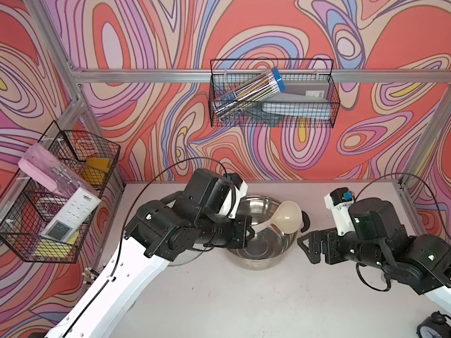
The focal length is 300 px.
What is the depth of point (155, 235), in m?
0.41
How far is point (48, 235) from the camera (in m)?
0.70
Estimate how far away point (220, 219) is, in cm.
53.6
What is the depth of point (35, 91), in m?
0.78
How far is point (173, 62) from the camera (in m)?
0.91
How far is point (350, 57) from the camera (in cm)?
90.1
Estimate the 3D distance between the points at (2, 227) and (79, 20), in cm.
58.4
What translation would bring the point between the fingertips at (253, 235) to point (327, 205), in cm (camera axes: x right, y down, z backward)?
15.3, -6.7, 3.7
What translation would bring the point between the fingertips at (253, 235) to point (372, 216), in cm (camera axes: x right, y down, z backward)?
18.8, -4.7, 17.9
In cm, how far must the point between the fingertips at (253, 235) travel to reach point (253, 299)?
34.3
